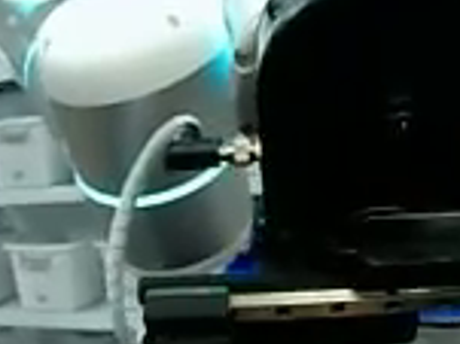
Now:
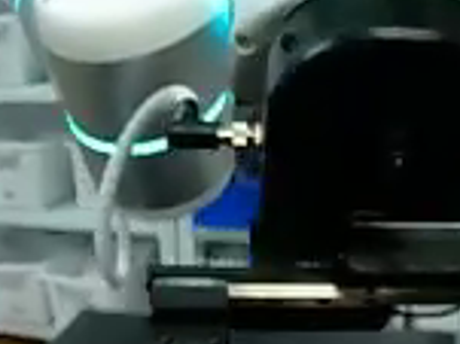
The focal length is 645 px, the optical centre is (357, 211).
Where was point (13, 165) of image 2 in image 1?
[45, 268]
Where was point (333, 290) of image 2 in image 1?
[349, 294]
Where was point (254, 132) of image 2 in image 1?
[255, 143]
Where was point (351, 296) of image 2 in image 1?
[370, 300]
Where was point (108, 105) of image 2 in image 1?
[113, 151]
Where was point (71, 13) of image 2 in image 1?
[71, 57]
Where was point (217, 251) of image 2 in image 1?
hidden
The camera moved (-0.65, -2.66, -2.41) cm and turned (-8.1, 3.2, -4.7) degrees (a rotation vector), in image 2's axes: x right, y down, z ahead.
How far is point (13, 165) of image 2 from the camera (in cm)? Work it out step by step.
Same point in image 1: (45, 268)
Lens distortion: too large to triangulate
Depth ≈ 190.4 cm
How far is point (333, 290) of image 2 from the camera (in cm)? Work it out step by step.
Same point in image 1: (349, 294)
Lens distortion: small
Corrected for the turn = (349, 294) rotated by (8.1, -3.2, 4.7) degrees = (310, 200)
Shift in y = 200 − 290 = -90 px
Pixels from centre = 200 − 211 = -11 px
Depth = (focal length × move down − pixels from centre × move ahead) / shift = (645 × (-2.66) − (-11) × (-2.41)) / (-90) = (-1715.7 − 26.51) / (-90) = -1742.21 / (-90) = 19.4 cm
